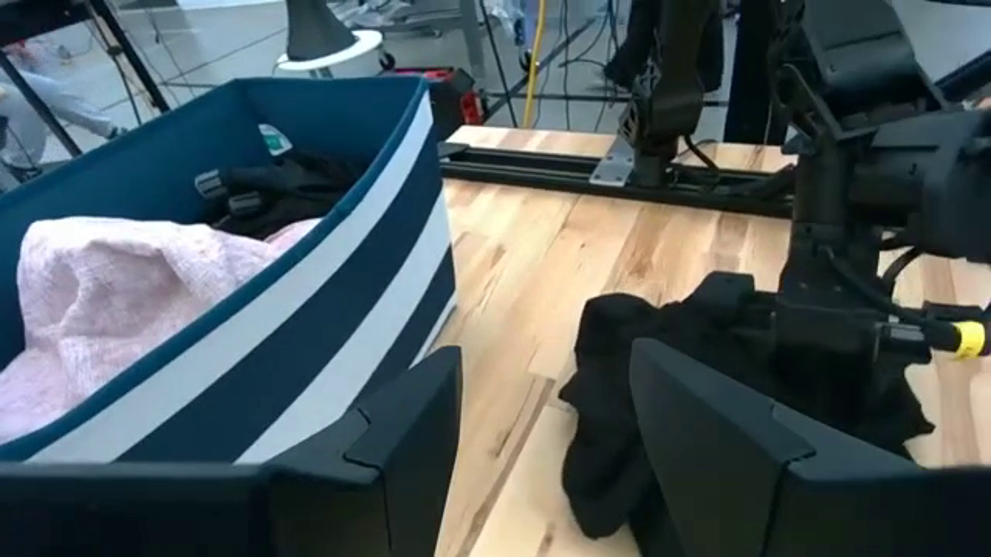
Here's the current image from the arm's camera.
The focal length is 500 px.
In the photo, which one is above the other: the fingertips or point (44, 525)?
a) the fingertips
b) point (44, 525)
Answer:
a
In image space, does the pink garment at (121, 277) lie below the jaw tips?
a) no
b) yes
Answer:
a
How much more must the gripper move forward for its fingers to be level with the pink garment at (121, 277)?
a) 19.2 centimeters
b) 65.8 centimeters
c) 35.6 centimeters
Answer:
a
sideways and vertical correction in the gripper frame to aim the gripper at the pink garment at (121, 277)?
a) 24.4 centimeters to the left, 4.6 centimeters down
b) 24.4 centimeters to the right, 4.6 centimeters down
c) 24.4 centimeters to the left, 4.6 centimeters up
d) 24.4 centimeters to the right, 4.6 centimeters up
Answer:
a
